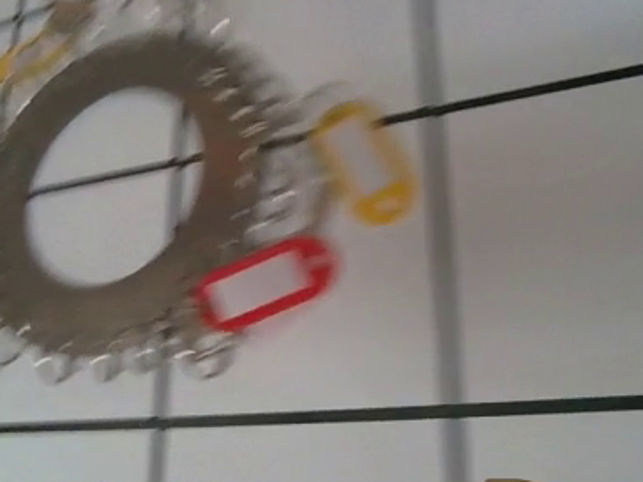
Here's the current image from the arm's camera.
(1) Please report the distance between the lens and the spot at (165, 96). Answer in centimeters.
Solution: 28.6 centimeters
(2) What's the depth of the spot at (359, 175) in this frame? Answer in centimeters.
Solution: 24.0 centimeters
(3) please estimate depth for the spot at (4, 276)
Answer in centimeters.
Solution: 28.2 centimeters
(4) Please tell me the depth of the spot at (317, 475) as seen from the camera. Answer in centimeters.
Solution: 20.9 centimeters
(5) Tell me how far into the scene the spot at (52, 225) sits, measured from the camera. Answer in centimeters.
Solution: 28.4 centimeters
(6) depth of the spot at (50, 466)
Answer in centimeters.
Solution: 24.4 centimeters
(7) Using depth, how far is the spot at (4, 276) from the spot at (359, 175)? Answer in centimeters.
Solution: 15.5 centimeters
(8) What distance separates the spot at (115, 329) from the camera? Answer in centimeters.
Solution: 25.3 centimeters
